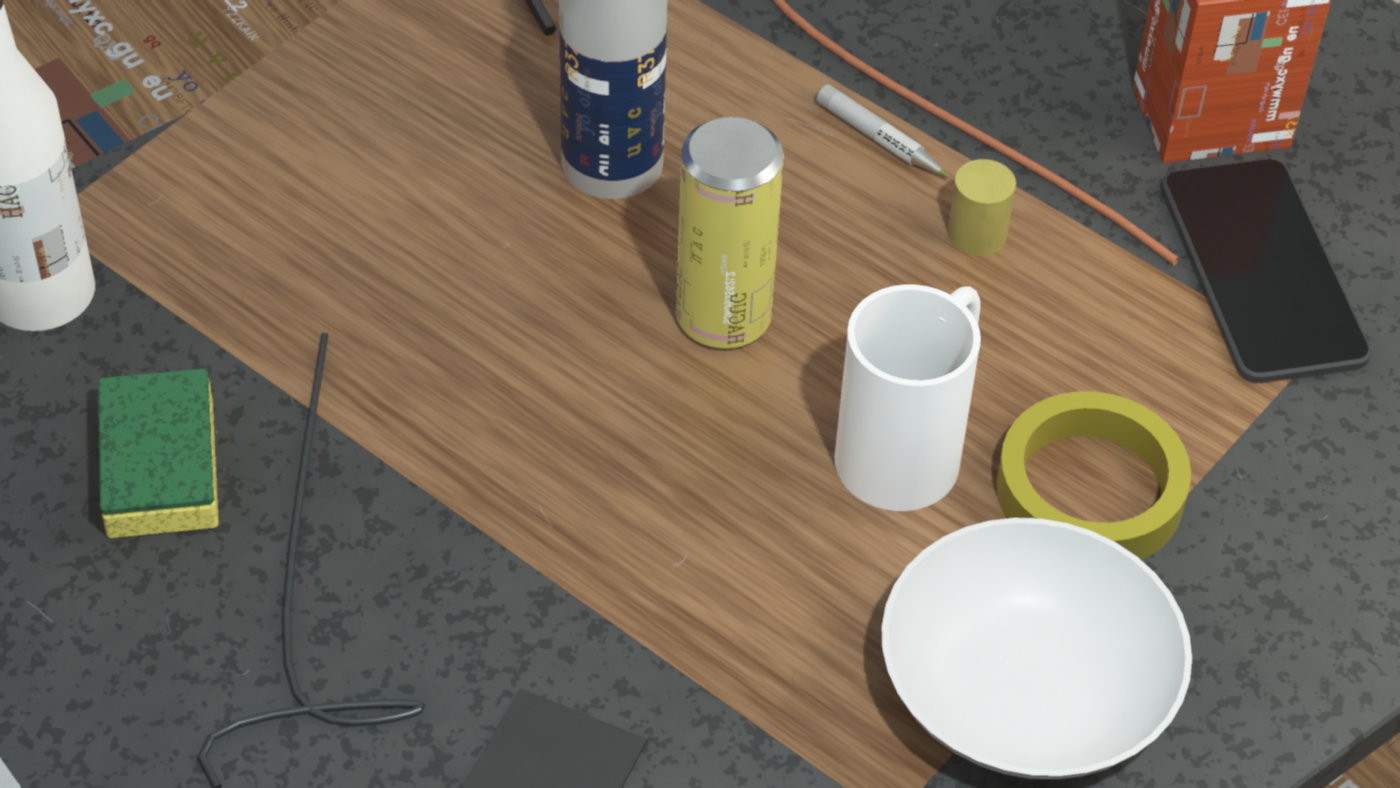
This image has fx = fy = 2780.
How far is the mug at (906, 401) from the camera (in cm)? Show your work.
Real span ≈ 12.0 cm
Edges: (895, 510), (919, 286)
Span in pixels = √((919 − 895)² + (510 − 286)²) = 225 px
Depth = focal length × real span / span in pixels = 2780 × 12.0 / 225 = 148.3 cm
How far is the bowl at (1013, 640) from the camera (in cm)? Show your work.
Real span ≈ 15.1 cm
Edges: (888, 599), (1183, 697)
Span in pixels = √((1183 − 888)² + (697 − 599)²) = 311 px
Depth = focal length × real span / span in pixels = 2780 × 15.1 / 311 = 135.0 cm
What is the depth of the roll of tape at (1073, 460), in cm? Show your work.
Real span ≈ 9.8 cm
Edges: (1005, 439), (1186, 495)
Span in pixels = √((1186 − 1005)² + (495 − 439)²) = 189 px
Depth = focal length × real span / span in pixels = 2780 × 9.8 / 189 = 144.1 cm
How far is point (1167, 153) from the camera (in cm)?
162.0
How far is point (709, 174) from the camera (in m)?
1.426
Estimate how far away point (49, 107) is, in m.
1.428
